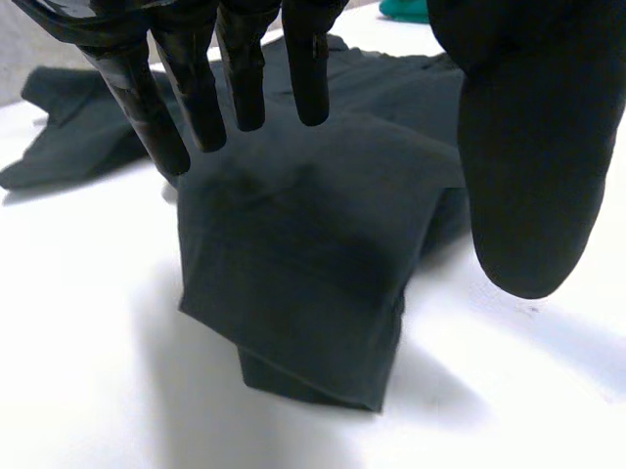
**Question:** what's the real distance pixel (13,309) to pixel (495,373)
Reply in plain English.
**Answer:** Roughly 26.6 cm.

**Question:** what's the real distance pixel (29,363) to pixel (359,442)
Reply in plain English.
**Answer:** Roughly 16.9 cm.

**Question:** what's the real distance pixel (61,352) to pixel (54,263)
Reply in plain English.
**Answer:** Roughly 7.3 cm.

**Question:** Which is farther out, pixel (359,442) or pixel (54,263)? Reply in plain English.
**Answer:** Pixel (54,263) is deeper.

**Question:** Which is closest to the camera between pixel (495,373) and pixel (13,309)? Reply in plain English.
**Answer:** Pixel (495,373) is the nearer one.

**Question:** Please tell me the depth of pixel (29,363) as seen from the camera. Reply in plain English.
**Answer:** Pixel (29,363) sits about 19.4 cm away.

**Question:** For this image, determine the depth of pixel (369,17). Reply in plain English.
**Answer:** That's 76.5 cm.

